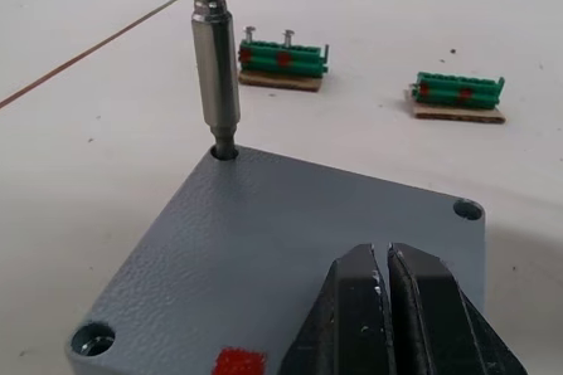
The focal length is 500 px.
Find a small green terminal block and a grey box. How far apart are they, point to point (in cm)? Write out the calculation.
Small green terminal block: pixel (447, 89), depth ~ 26.8 cm
Grey box: pixel (226, 272), depth ~ 10.7 cm
Difference in the image plane ~ 11.8 cm
Depth difference = 26.8 - 10.7 = 16.1 cm
Straight-line distance = sqrt(difference in the image plane**2 + depth difference**2) = sqrt(11.8**2 + 16.1**2) = 20.0 cm
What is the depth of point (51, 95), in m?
0.23
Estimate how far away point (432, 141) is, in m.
0.25
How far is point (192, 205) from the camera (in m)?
0.12
